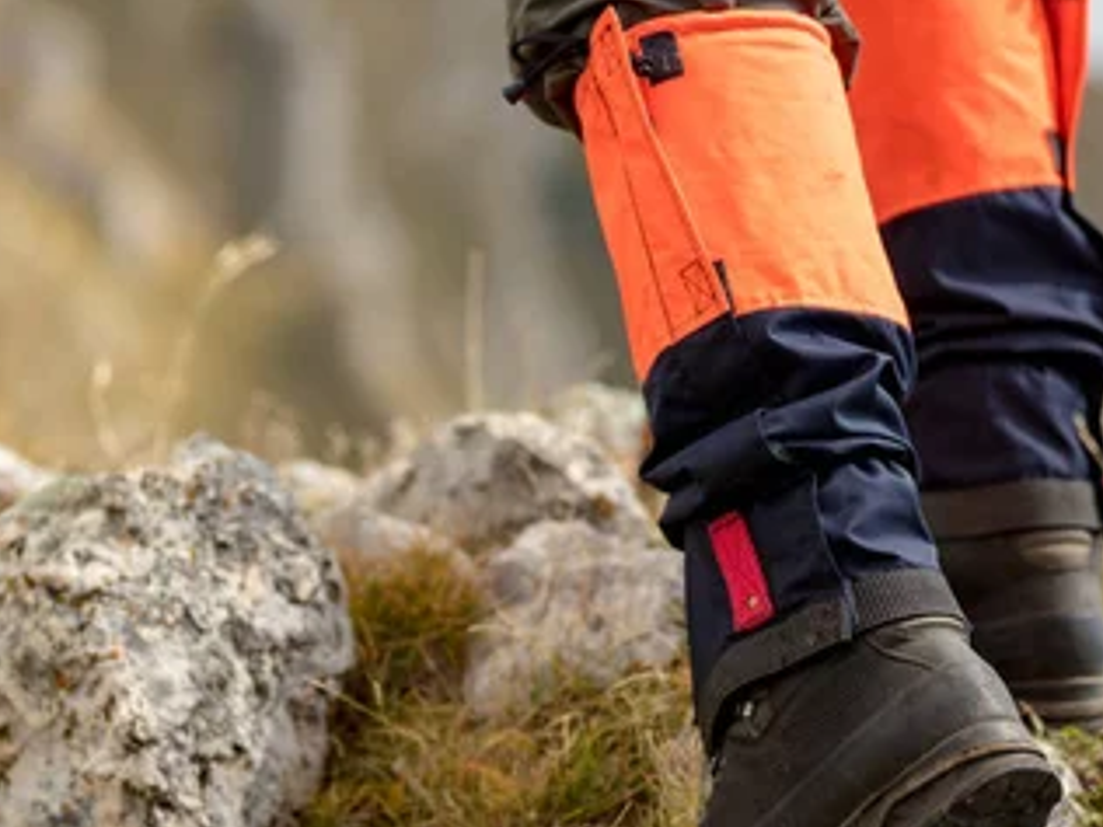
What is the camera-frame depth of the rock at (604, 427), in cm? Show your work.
Edge pixels: (556, 394), (643, 456)
Actual size parallel to the image plane ≈ 23.0 cm
Apparent size = sqrt((643 - 556)^2 + (456 - 394)^2) = 107 px
Focal length ≈ 1710 px
Distance from the camera = focal length * actual size / apparent size = 1710 * 23.0 / 107 = 367.6 cm
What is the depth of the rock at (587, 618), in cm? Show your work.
Edge pixels: (473, 633), (683, 632)
Actual size parallel to the image plane ≈ 31.4 cm
Apparent size = sqrt((683 - 473)^2 + (633 - 632)^2) = 210 px
Distance from the camera = focal length * actual size / apparent size = 1710 * 31.4 / 210 = 255.7 cm
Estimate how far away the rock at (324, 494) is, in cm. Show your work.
Edge pixels: (280, 481), (363, 481)
Actual size parallel to the image plane ≈ 16.6 cm
Apparent size = 363 - 280 = 83 px
Distance from the camera = focal length * actual size / apparent size = 1710 * 16.6 / 83 = 342.0 cm
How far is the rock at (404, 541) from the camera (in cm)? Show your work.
Edge pixels: (316, 522), (472, 573)
Actual size parallel to the image plane ≈ 26.9 cm
Apparent size = sqrt((472 - 316)^2 + (573 - 522)^2) = 164 px
Distance from the camera = focal length * actual size / apparent size = 1710 * 26.9 / 164 = 280.5 cm
